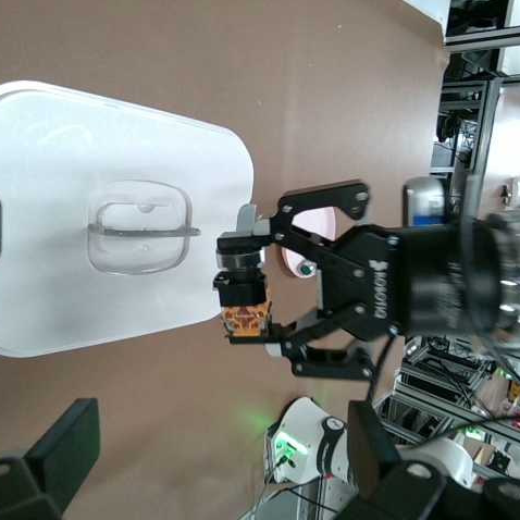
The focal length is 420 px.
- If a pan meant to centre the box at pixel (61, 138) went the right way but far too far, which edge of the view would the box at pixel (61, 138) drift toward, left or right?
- Right.
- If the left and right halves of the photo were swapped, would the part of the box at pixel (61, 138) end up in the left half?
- No.
